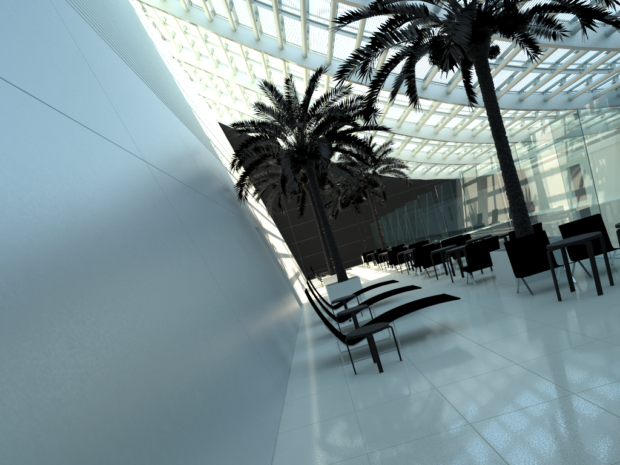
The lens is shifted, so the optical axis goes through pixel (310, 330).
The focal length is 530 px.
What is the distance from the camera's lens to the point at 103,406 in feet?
7.86

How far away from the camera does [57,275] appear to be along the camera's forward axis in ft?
8.68

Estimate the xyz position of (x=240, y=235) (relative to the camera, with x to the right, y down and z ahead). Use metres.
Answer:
(-1.56, -2.13, 11.85)

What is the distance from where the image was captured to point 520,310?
7434 millimetres

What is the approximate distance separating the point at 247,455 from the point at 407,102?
23111 mm

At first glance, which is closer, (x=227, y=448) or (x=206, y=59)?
(x=227, y=448)

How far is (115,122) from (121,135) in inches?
7.4

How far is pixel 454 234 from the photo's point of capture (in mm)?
17751

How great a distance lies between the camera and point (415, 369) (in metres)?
6.09

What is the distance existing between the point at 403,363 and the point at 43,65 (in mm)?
4747

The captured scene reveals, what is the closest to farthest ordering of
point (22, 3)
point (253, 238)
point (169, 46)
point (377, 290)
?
1. point (22, 3)
2. point (253, 238)
3. point (377, 290)
4. point (169, 46)

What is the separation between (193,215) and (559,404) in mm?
5345

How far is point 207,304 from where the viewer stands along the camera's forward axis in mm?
5346

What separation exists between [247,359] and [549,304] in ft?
14.1

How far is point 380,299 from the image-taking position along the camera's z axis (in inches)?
390

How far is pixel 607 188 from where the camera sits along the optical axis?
29.2 feet

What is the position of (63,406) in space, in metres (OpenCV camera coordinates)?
(-0.98, 0.30, 2.10)

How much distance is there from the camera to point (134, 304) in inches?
135

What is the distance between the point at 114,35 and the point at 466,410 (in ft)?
30.8

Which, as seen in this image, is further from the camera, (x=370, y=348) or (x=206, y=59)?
(x=206, y=59)

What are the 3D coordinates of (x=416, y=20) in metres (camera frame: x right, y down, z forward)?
(2.18, -6.32, 10.75)

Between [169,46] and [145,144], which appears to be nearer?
[145,144]

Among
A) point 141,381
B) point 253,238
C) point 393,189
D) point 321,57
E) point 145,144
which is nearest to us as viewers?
point 141,381
